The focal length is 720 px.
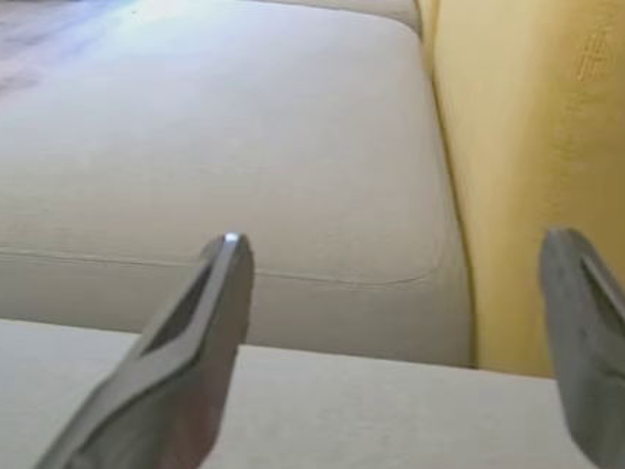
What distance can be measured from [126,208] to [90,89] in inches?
12.63

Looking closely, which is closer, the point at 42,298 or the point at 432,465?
the point at 432,465

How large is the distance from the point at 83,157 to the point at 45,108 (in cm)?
16.5

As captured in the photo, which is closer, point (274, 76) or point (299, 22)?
point (274, 76)

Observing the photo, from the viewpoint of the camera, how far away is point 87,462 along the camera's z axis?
0.075m

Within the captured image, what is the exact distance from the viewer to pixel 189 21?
51.05 inches

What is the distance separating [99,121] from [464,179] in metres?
0.408

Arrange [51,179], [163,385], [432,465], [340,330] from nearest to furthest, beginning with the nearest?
[163,385]
[432,465]
[340,330]
[51,179]

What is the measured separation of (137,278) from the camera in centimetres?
60.8

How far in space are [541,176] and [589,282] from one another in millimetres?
444

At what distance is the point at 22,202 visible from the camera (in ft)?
2.148

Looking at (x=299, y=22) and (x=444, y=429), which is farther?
(x=299, y=22)

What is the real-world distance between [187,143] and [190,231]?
165 millimetres

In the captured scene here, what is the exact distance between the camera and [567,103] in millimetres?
480

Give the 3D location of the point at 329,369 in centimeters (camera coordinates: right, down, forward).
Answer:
(1.1, 8.2, 44.4)

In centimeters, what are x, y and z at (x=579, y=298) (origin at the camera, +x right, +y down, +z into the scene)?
(3.4, 0.8, 8.9)

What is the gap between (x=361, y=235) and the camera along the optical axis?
647 mm

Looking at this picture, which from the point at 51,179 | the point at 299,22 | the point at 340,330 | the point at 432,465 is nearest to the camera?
the point at 432,465

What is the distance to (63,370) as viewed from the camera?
41.9 cm

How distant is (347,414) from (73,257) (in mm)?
321

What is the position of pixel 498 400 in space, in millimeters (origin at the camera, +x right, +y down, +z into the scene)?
(109, 97, 416)

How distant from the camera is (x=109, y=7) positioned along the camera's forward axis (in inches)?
123.50

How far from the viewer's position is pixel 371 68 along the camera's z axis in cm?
112.3
